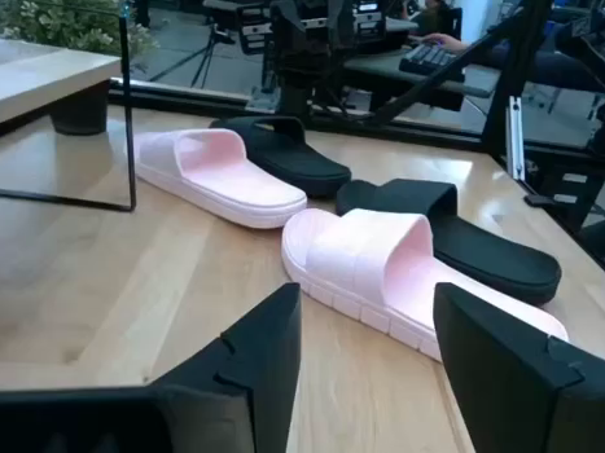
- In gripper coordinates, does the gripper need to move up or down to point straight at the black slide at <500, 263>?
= down
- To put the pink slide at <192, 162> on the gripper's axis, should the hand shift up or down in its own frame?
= down
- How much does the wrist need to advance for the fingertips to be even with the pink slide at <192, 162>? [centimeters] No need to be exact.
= 37
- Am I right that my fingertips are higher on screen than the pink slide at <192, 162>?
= no
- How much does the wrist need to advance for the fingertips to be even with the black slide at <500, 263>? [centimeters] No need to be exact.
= 25
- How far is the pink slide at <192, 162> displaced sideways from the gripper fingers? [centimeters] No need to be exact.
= left by 16
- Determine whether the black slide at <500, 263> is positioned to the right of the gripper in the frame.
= yes
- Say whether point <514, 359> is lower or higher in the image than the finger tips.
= lower
